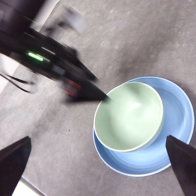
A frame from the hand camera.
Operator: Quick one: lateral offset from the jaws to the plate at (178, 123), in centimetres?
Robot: right by 14.3
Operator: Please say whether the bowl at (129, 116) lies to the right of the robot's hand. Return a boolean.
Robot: true
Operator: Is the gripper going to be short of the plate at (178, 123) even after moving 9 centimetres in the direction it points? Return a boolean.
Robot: true
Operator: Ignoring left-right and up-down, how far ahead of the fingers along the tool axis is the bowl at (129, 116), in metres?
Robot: 0.244
